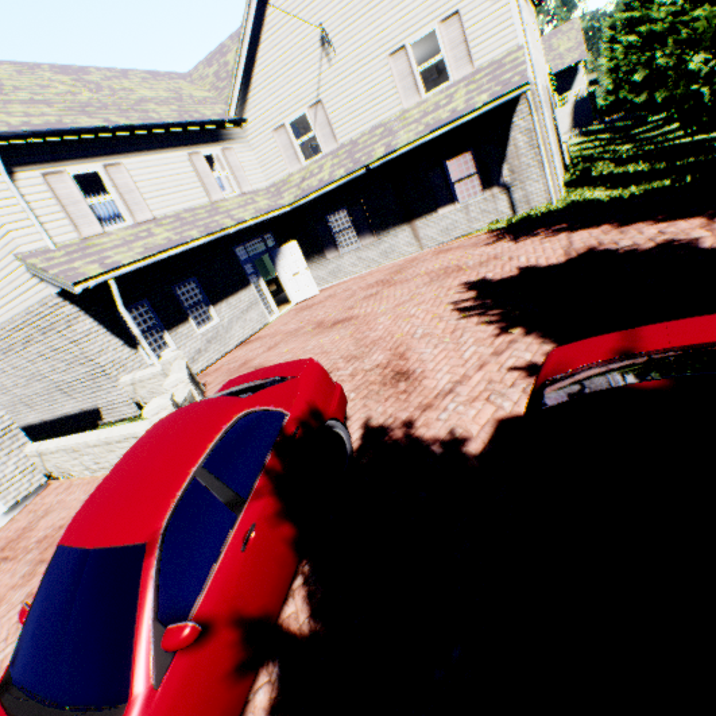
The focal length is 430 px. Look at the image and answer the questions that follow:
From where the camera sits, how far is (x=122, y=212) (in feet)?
40.4

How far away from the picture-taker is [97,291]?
11174 millimetres

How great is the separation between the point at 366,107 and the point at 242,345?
9.12m

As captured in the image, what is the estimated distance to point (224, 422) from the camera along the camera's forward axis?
392 centimetres

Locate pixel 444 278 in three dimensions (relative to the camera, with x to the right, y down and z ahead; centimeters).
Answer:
(201, -182, 1017)

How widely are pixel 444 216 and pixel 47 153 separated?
38.6ft

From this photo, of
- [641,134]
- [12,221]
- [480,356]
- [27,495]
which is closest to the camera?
[480,356]

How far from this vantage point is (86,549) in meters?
3.33

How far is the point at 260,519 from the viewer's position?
360 centimetres

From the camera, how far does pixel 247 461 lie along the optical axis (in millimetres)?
3841

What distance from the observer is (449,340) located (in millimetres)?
6572

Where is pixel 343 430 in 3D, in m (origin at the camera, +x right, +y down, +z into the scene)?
(-0.17, 0.87, 5.03)

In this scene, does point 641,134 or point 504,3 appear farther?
point 641,134

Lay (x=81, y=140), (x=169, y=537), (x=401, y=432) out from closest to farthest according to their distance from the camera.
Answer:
(x=169, y=537) < (x=401, y=432) < (x=81, y=140)

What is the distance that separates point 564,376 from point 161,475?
3.24 m

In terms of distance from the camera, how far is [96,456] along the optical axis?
788 centimetres

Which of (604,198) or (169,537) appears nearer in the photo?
(169,537)

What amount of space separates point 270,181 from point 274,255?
3.16m

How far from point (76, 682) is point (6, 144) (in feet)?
38.6

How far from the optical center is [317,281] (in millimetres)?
19108

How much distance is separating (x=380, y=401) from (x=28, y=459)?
26.9ft

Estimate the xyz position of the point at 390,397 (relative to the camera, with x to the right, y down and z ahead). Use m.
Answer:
(0.44, 0.55, 5.90)

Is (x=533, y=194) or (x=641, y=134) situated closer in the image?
(x=533, y=194)
